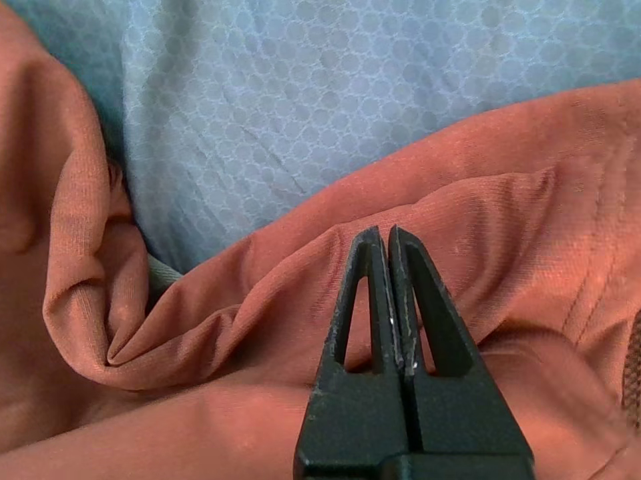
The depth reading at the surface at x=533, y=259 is 13cm.
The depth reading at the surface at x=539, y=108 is 13cm.
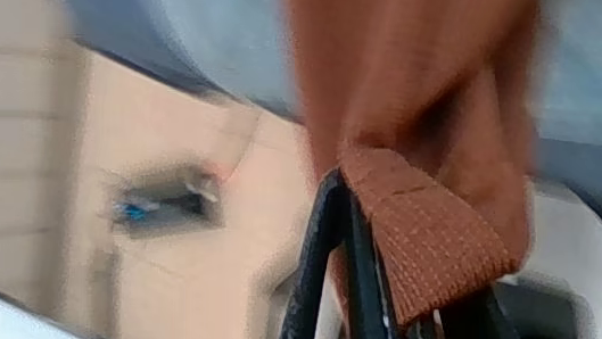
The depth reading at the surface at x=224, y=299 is 147cm.
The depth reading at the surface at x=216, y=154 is 147cm.
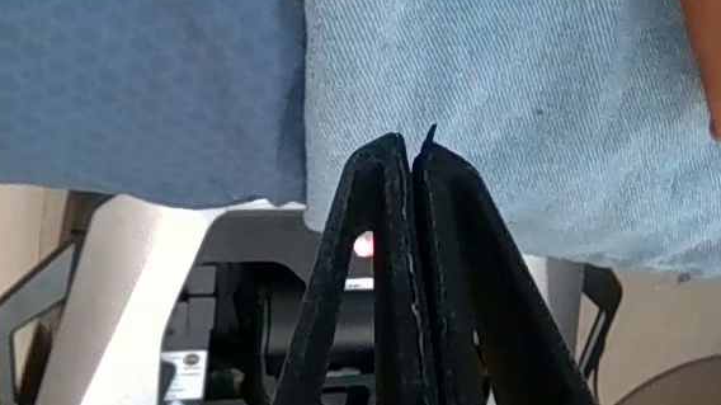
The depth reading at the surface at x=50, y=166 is 26cm.
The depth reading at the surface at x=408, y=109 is 23cm.
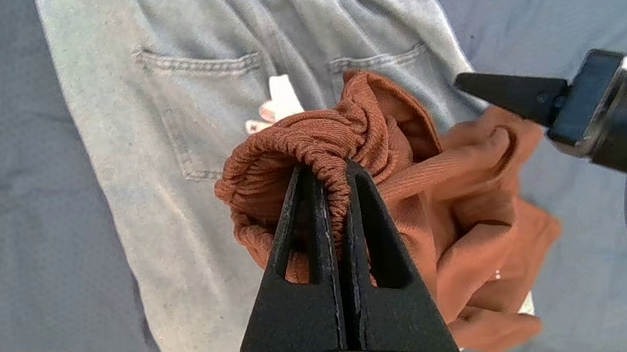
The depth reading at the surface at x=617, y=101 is 24cm.
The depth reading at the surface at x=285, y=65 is 37cm.
